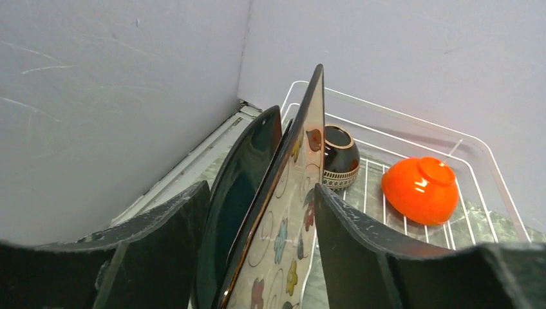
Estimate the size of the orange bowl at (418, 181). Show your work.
True size ≈ 9.2 cm
Edges: (420, 158), (420, 223)
Size in the image = 223 - 158 = 65 px
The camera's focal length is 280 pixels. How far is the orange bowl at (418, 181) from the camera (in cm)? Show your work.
Distance from the camera = focal length * true size / size in the image = 280 * 9.2 / 65 = 39.6 cm
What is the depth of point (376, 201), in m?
0.435
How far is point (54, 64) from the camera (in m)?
0.225
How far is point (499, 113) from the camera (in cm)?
39.6
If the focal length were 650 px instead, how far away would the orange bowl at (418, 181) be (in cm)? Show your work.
Distance from the camera = focal length * true size / size in the image = 650 * 9.2 / 65 = 92.0 cm
